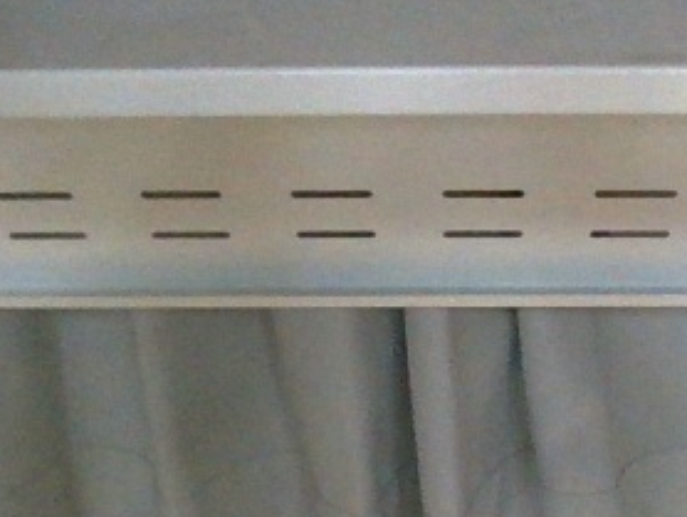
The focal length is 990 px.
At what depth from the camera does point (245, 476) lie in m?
0.79

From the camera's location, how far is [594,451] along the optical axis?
730mm

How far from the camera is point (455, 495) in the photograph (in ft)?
2.33

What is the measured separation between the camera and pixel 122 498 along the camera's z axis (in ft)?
2.62

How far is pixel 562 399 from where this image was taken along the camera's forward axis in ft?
2.34

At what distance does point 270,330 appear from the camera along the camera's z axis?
2.435ft

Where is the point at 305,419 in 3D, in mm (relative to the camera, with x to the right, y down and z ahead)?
(-28, 121, 741)

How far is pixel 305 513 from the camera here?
79.1 cm

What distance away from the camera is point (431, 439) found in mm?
694

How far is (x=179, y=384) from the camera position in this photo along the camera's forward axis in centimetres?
74.0
